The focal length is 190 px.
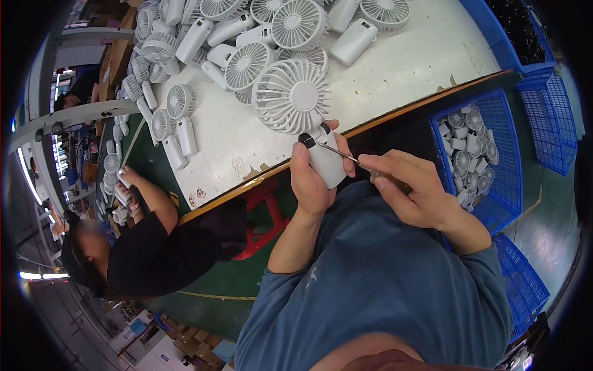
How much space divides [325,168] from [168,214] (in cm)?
54.6

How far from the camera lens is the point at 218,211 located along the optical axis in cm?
69.3

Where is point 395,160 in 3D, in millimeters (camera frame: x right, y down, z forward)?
(102, -24, 185)

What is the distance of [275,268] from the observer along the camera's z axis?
14.31 inches

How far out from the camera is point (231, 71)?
0.244m

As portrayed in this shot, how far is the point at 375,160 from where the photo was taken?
0.199 metres

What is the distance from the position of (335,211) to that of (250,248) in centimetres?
65.3

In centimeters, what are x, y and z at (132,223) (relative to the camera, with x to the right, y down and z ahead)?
(-80.3, 19.1, 63.2)

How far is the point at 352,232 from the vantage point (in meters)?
0.347

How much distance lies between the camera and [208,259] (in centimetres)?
65.1

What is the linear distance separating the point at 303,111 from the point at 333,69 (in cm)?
16.7

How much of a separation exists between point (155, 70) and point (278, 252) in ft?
1.941

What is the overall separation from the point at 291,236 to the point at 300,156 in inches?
6.36

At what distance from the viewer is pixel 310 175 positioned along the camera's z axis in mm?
230

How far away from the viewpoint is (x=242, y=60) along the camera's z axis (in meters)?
0.232

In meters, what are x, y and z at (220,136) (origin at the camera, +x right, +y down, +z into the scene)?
(-0.177, -0.104, 0.389)

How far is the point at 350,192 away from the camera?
0.466 meters

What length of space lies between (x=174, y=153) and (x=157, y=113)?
133 mm
